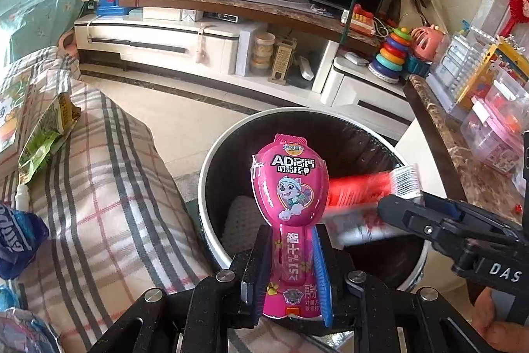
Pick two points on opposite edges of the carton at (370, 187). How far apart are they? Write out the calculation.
Real span ≈ 2.2 cm
Opposite edges: (368, 174), (373, 203)
Apparent span = √((373 − 368)² + (203 − 174)²) = 29 px
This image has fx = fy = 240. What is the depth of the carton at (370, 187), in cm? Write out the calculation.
Distance from the camera = focal length × real span / apparent span = 240 × 2.2 / 29 = 18.2 cm
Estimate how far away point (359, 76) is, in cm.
88.9
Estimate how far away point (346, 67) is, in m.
0.890
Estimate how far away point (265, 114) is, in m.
0.230
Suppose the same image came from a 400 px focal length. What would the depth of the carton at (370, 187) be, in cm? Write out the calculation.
Distance from the camera = focal length × real span / apparent span = 400 × 2.2 / 29 = 30.3 cm
